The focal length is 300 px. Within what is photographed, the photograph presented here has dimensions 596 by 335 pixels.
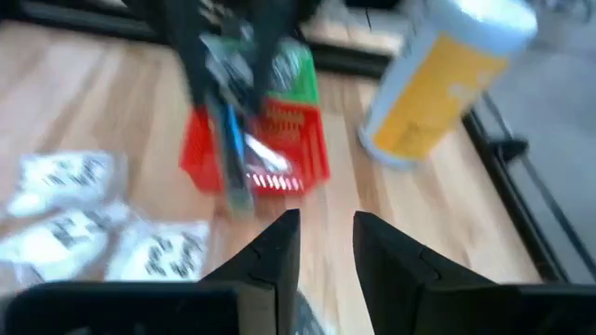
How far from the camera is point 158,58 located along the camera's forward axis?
45.9 cm

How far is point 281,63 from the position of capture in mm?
425

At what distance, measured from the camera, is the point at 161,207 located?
32.0cm

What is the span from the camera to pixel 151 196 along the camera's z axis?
325 millimetres

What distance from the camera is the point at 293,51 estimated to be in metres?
0.443

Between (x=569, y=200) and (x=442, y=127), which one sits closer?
(x=442, y=127)

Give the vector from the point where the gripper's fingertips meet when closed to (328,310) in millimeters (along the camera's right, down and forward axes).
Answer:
(19, 120, 187)

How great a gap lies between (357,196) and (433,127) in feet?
0.411

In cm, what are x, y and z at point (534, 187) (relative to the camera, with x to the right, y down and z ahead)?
(142.2, 11.1, 181.0)

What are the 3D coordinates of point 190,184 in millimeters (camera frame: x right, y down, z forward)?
(-122, 18, 344)

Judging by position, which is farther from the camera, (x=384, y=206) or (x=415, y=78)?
(x=384, y=206)

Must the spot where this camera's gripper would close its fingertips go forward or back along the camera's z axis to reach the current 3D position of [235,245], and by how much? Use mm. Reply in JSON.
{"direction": "forward", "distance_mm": 205}

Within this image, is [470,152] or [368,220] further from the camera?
[470,152]

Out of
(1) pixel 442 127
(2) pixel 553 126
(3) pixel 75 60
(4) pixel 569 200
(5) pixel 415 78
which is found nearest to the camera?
(5) pixel 415 78

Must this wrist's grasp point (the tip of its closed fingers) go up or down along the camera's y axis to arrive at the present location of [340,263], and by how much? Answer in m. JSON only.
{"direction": "down", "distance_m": 0.084}

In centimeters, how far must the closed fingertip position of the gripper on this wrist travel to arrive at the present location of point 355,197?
28.3

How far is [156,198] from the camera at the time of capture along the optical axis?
1.066 feet

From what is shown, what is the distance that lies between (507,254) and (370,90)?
0.319 metres

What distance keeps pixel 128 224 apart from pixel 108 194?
0.039m

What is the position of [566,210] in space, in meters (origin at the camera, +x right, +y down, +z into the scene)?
(1.562, 0.243, 1.747)

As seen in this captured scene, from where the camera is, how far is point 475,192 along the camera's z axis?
0.437 meters

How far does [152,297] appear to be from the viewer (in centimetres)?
3.6

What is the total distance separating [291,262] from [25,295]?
55 millimetres

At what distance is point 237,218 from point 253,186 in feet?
0.130

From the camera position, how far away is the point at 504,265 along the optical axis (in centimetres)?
37.1

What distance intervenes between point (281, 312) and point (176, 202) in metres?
0.289

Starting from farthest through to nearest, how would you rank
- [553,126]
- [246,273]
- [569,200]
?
1. [553,126]
2. [569,200]
3. [246,273]
